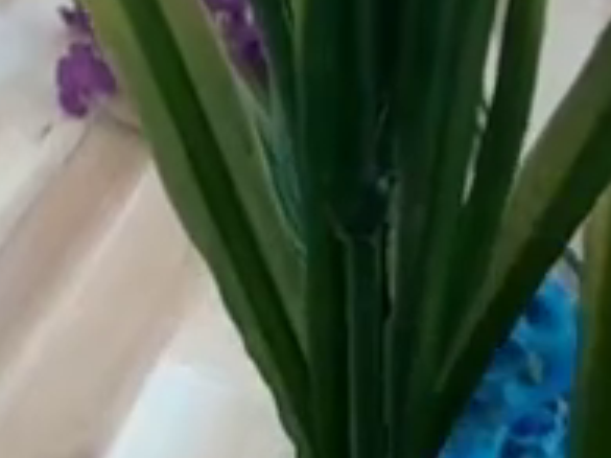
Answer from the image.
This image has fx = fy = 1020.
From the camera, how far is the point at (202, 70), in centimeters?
~8.8 cm
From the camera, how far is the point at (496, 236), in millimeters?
~89 mm
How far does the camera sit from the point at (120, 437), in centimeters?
~33.6 cm
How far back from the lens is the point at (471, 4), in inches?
~3.3 in
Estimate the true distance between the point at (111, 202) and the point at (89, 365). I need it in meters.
~0.089 m
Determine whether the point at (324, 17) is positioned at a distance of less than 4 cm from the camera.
no
